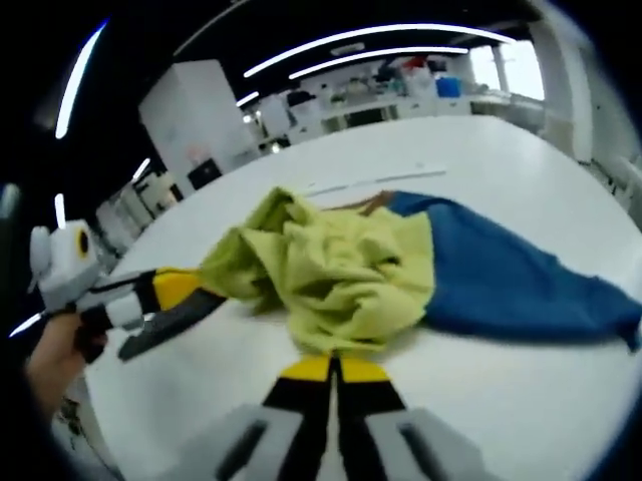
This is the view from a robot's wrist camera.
How much extra distance from the camera does the spot at pixel <224, 410> have compared with the spot at pixel <488, 363>? -> Around 3.1 cm.
The spot at pixel <225, 270> or the blue panel near <502, 276>: which one is farther away from the camera? -> The spot at pixel <225, 270>.
Distance, the blue panel near <502, 276> to the spot at pixel <225, 270>? -> Around 24.5 cm.
More than 90 cm between the camera and the spot at pixel <366, 107>? -> Yes.
How far does the spot at pixel <224, 410> sit from the spot at pixel <228, 136>? -> Around 297.2 cm.
Depth estimate for the spot at pixel <415, 337>, please. -> Around 13.2 cm.
